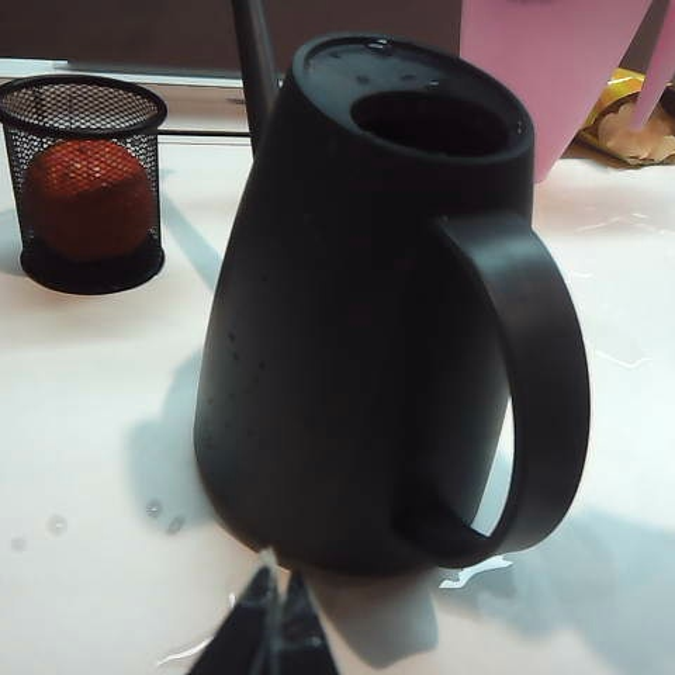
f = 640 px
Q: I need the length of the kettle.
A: I'd put the kettle at 19.5 cm.
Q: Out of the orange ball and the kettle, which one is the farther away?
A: My answer is the orange ball.
